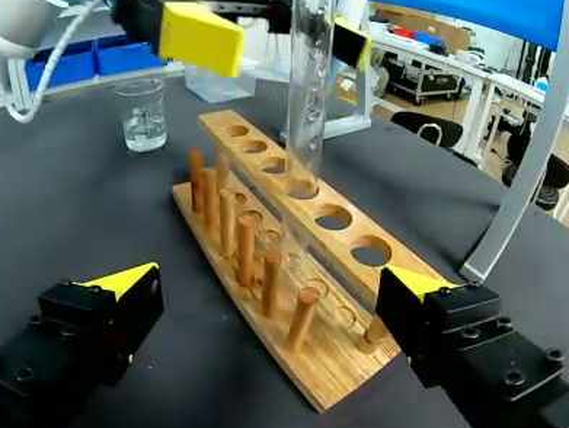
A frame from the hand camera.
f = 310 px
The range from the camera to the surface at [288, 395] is 0.168 m.
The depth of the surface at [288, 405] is 0.162 m.
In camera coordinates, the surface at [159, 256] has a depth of 0.243 m.
